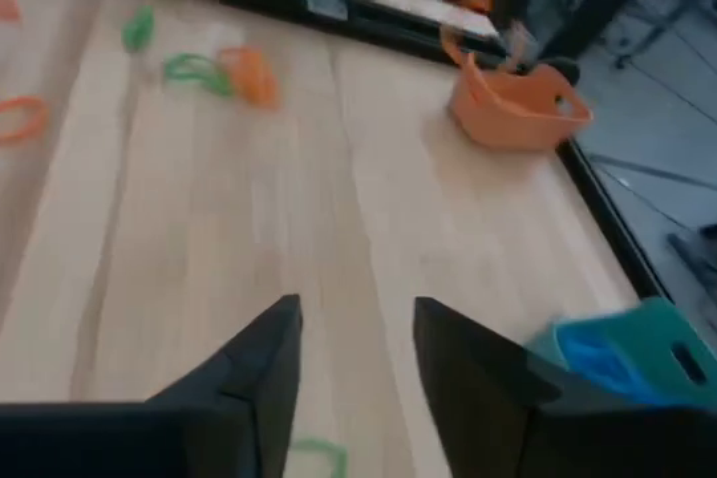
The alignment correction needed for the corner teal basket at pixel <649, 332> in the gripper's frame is twenty-six centimetres to the right and fourteen centimetres down.
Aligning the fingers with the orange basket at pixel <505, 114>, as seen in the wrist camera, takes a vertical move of two centimetres up.
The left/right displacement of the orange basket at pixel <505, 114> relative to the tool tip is eighteen centimetres to the right.
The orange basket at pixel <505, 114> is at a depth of forty-four centimetres.
